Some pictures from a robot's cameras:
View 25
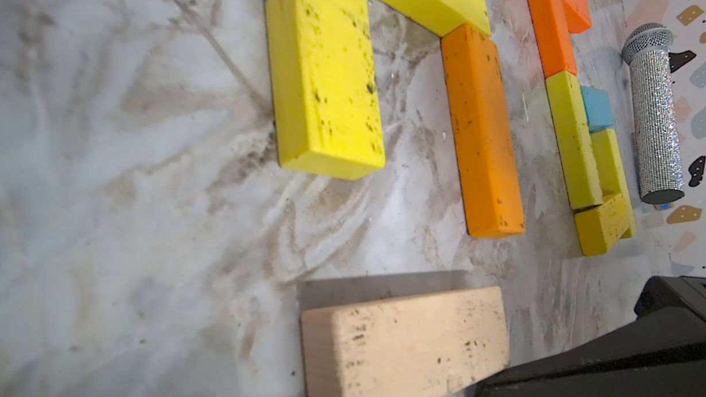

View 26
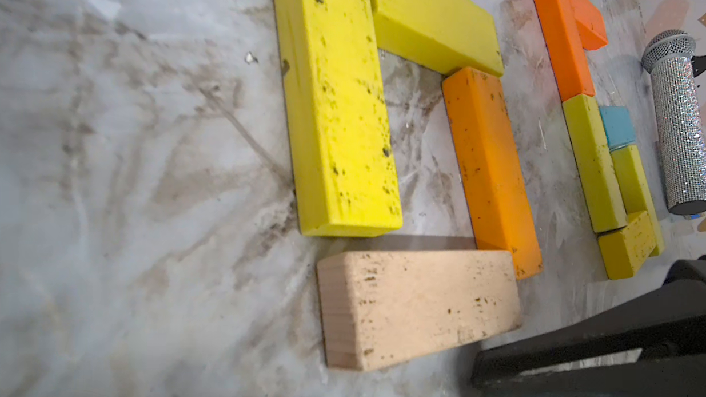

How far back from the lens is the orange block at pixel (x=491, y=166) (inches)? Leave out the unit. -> 6
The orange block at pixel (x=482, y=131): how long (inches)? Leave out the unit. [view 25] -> 3
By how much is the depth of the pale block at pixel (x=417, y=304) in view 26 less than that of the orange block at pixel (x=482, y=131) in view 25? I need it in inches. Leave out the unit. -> 2
